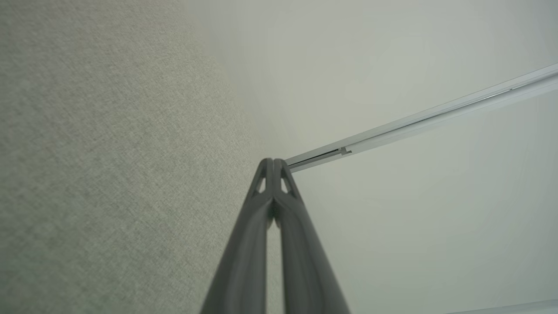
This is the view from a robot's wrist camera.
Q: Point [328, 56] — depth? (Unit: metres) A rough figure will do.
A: About 0.62 m.
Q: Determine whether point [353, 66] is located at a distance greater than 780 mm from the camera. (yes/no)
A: No.
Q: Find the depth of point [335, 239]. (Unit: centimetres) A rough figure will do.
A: About 94 cm.
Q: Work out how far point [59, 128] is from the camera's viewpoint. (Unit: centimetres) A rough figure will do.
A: About 12 cm.
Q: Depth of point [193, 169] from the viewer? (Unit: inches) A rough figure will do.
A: About 8 in.
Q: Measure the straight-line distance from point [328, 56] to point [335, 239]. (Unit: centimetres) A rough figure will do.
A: About 75 cm.
